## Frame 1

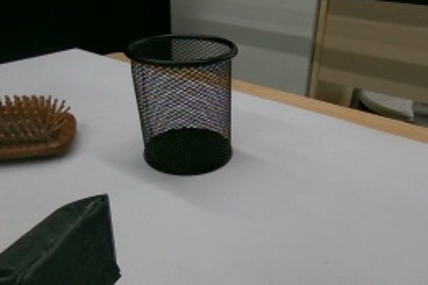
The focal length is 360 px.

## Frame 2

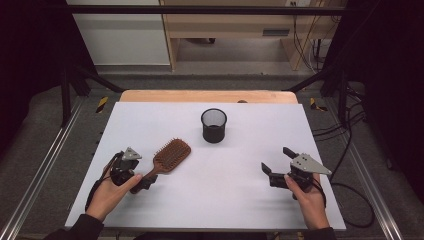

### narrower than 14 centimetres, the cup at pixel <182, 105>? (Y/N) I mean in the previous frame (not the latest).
Y.

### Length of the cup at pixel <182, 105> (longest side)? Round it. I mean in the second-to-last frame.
13 centimetres.

